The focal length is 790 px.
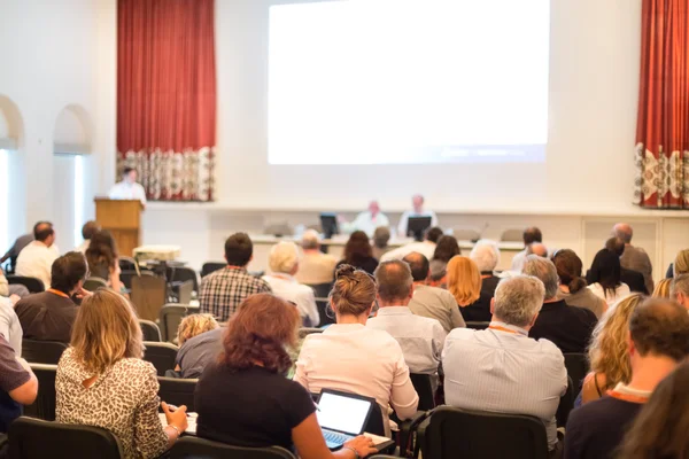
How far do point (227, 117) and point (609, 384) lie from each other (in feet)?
32.2

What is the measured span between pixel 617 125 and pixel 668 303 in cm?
857

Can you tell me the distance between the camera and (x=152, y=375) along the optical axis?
9.02 feet

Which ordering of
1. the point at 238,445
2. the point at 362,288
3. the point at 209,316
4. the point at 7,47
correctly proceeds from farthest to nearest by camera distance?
the point at 7,47 → the point at 209,316 → the point at 362,288 → the point at 238,445

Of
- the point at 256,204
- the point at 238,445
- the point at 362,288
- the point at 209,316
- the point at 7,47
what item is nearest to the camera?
the point at 238,445

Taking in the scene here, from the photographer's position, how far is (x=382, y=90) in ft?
35.4

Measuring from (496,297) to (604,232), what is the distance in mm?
7626

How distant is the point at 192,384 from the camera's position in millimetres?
3240

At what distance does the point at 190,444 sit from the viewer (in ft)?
7.75

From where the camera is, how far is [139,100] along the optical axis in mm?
12039

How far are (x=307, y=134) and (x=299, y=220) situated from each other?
1252 mm

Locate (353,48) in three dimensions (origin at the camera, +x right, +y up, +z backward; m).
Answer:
(0.12, 2.49, -10.90)

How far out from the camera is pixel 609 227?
1023cm

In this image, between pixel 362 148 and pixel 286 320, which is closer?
pixel 286 320

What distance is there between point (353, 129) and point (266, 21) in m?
2.14

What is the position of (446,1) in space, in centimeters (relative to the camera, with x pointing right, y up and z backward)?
(135, 302, -1049)

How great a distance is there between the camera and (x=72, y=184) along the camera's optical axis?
38.1ft

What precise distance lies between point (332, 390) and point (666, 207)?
8.02 m

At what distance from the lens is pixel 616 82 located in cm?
1006

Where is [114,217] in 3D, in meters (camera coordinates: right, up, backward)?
(-3.13, 0.16, -10.77)

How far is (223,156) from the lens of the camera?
11.9 m

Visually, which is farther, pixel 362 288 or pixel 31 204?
pixel 31 204

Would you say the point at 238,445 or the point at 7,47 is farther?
the point at 7,47
